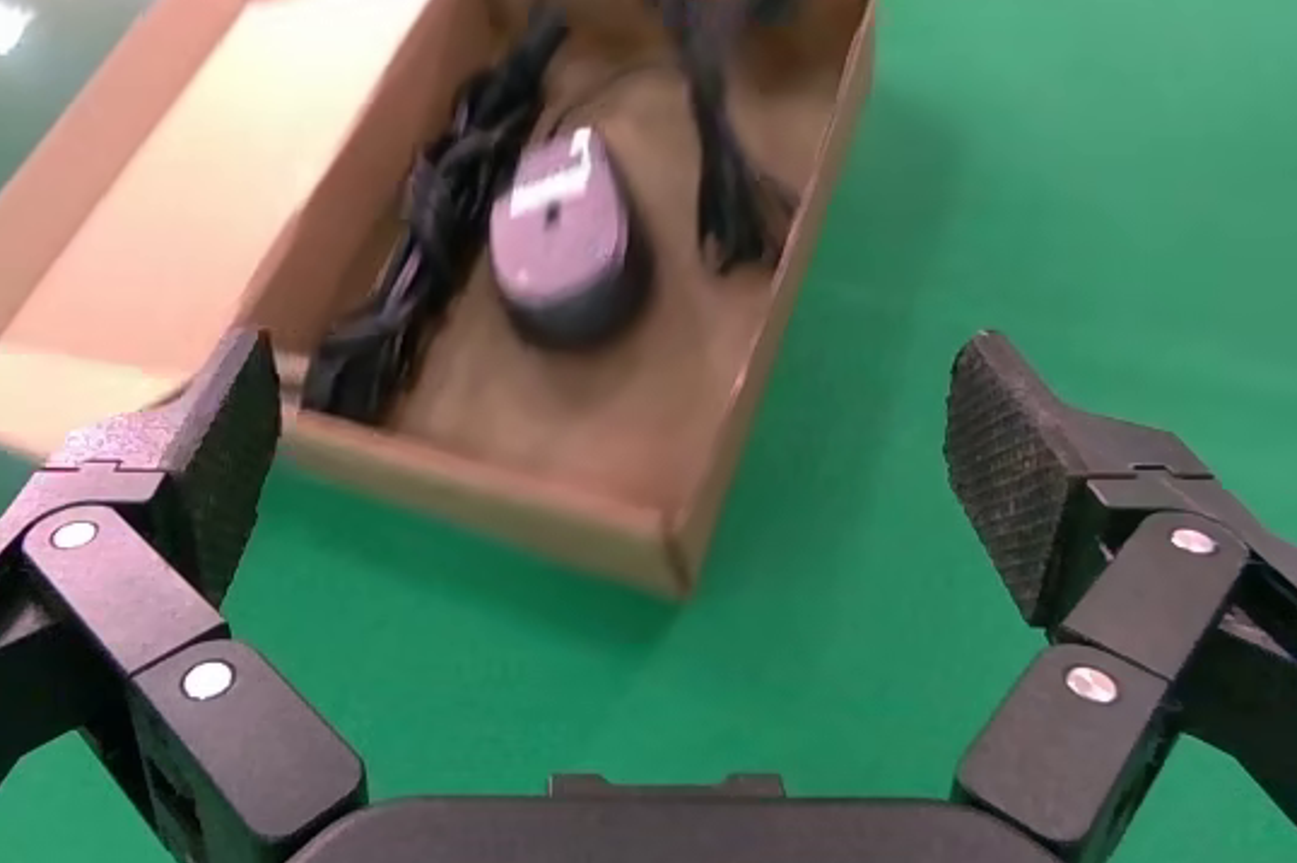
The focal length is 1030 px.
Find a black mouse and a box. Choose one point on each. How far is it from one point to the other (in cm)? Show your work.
Black mouse: pixel (572, 254), depth ≈ 36.2 cm
Box: pixel (529, 423), depth ≈ 37.4 cm
Difference in the image plane ≈ 6.3 cm
Depth difference = 37.4 − 36.2 = 1.2 cm
Straight-line distance = √(difference in the image plane² + depth difference²) = √(6.3² + 1.2²) = 6.4 cm
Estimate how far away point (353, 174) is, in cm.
41.1
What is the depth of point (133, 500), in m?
0.113
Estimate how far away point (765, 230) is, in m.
0.369
